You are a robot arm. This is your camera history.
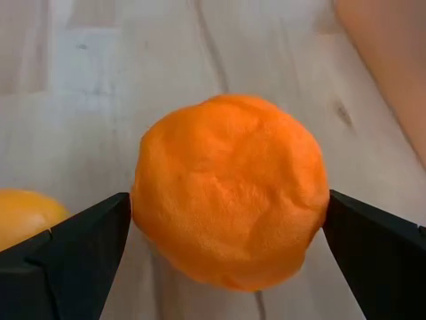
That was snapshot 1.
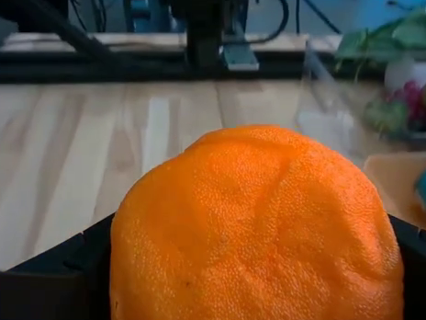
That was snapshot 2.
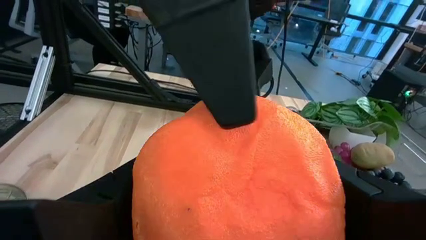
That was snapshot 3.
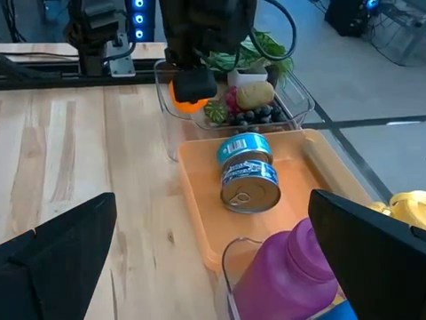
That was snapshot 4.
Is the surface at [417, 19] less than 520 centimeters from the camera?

Yes.

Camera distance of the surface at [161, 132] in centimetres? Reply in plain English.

About 53.7 centimeters from the camera.

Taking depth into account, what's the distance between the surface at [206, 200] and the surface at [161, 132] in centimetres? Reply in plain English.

Estimated: 16.5 centimeters.

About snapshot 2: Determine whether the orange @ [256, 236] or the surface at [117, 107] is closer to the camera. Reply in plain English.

The orange @ [256, 236], by the look of it.

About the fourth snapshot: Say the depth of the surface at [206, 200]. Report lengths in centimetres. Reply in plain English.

Depth: 45.4 centimeters.

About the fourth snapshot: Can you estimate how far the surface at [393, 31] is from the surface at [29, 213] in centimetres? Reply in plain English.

~360.8 centimeters

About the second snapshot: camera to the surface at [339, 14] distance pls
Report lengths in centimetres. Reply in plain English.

Depth: 323.6 centimeters.

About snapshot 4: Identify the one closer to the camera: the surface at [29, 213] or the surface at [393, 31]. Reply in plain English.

The surface at [29, 213], I think.

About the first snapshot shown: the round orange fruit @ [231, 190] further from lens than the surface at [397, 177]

No.

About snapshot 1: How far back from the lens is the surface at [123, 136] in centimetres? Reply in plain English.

The depth is 15.3 centimeters.

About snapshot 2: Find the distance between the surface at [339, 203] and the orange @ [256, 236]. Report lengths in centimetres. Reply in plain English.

Straight line: 2.0 centimeters.

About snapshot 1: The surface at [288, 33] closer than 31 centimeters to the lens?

Yes.

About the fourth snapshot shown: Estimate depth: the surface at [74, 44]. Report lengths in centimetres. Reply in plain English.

Looks like 51.9 centimeters.

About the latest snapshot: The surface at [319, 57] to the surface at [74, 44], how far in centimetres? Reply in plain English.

About 271.3 centimeters, straight-line.

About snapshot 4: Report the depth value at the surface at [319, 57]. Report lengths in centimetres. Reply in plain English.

Roughly 280.3 centimeters.

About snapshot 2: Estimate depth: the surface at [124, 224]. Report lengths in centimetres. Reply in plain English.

Approximately 6.8 centimeters.

